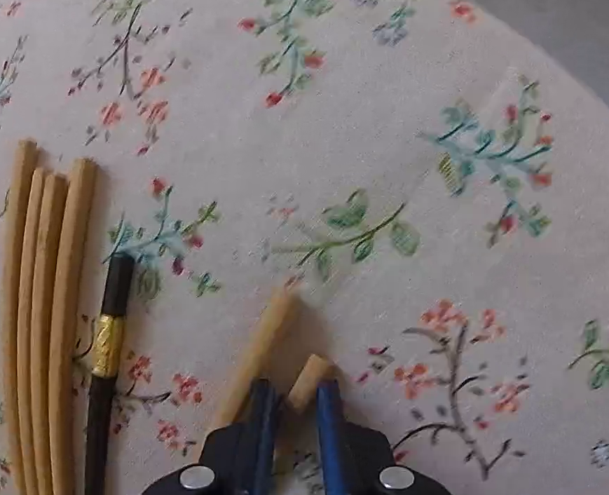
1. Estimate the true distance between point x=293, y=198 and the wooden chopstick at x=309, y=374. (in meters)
0.052 m
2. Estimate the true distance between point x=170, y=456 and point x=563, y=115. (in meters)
0.173 m
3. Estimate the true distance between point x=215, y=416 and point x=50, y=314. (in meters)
0.071 m
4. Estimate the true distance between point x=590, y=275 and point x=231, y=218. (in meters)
0.115 m
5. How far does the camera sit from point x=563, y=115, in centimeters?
12.1 cm
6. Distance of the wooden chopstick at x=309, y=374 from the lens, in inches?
4.7 in
